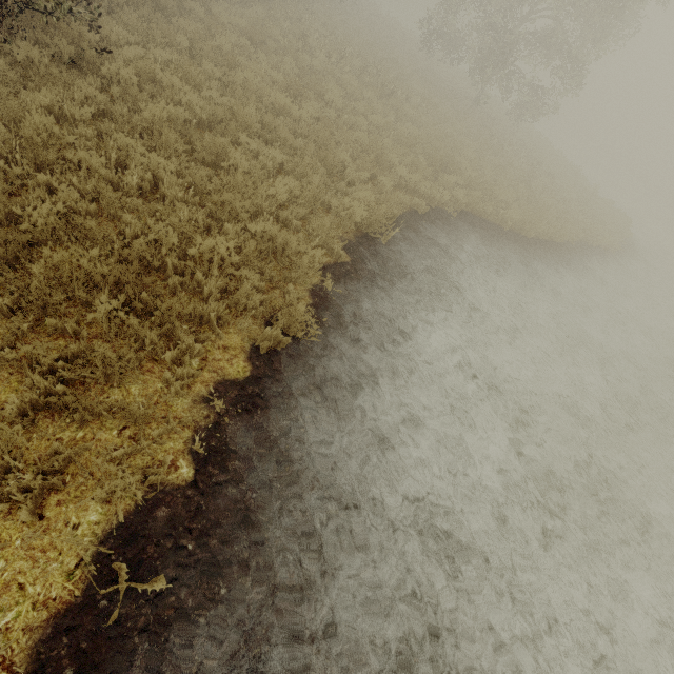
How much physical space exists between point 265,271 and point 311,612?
14.7ft

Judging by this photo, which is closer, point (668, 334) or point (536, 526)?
point (536, 526)

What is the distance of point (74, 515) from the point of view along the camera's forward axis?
2928mm

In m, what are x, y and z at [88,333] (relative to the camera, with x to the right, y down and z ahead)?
(-2.86, -0.04, 3.89)

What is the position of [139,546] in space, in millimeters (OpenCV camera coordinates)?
(-1765, 1868, 3012)

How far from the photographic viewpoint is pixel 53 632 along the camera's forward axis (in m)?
2.52

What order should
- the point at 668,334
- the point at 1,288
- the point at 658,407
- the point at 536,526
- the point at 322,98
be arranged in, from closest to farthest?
the point at 1,288 < the point at 536,526 < the point at 658,407 < the point at 322,98 < the point at 668,334

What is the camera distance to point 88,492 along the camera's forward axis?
3066 mm

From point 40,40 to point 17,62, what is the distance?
24.2 inches

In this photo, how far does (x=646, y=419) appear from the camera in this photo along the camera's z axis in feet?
29.0

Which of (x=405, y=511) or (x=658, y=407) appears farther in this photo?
(x=658, y=407)

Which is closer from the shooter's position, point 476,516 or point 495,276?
point 476,516

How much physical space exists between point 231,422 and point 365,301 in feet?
11.6

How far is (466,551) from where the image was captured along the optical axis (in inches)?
177

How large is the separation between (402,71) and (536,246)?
14331mm

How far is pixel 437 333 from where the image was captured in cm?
704

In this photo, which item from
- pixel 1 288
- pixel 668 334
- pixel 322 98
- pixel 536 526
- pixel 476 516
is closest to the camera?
pixel 1 288

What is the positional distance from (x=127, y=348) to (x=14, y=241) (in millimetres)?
1736

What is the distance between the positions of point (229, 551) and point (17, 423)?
2.23 m

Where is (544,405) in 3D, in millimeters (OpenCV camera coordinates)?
(4475, 1484, 7250)

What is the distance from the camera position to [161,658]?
271cm

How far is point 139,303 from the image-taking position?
384 cm

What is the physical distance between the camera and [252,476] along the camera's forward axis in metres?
3.80
